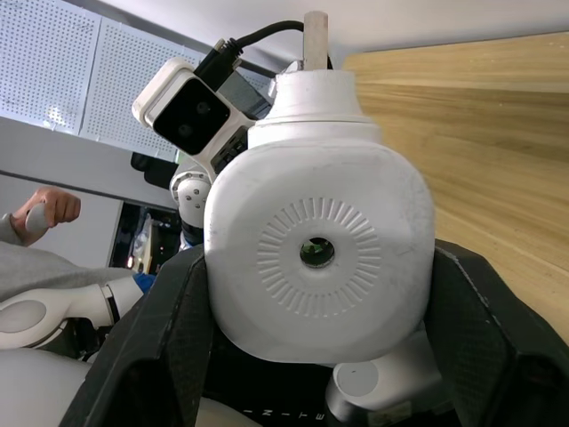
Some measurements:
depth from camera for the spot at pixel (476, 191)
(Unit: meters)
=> Approximately 0.337 meters
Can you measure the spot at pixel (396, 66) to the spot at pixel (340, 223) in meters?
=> Approximately 0.491 meters
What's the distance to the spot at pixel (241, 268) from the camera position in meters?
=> Approximately 0.083 meters
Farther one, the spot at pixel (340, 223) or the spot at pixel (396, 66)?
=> The spot at pixel (396, 66)
